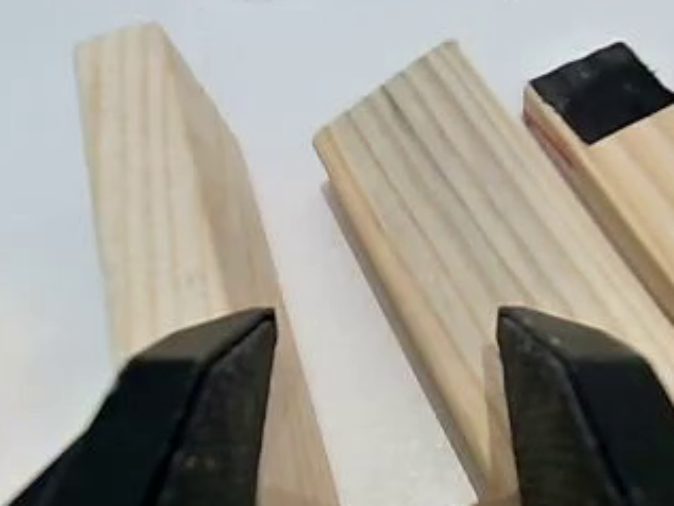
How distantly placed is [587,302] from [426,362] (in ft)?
0.095

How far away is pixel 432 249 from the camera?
116 mm

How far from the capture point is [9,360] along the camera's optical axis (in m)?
0.144

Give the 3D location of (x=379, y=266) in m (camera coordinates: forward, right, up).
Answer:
(0.119, 0.008, -0.003)

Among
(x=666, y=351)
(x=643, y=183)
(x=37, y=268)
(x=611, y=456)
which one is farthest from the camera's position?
(x=37, y=268)

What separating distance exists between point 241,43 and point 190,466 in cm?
13.5

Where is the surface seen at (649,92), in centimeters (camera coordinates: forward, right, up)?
(13.0, 6.4, 3.3)

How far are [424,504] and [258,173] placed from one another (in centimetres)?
8.4

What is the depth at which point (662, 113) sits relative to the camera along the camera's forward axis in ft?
0.417

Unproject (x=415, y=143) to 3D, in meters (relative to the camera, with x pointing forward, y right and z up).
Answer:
(0.128, 0.016, 0.022)

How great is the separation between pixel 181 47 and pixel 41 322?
0.082 m

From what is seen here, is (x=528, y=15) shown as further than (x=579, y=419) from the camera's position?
Yes

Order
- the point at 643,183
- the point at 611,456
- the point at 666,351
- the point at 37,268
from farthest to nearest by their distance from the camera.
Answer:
1. the point at 37,268
2. the point at 643,183
3. the point at 666,351
4. the point at 611,456

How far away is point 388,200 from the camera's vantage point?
123mm

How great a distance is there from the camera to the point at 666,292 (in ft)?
0.364

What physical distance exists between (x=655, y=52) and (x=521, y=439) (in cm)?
10.6

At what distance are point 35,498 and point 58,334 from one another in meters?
0.090

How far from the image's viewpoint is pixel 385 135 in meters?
0.130

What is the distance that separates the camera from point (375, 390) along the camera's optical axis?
125mm

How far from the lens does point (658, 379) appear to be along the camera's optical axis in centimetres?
6.9

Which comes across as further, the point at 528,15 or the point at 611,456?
the point at 528,15

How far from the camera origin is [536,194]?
0.117m
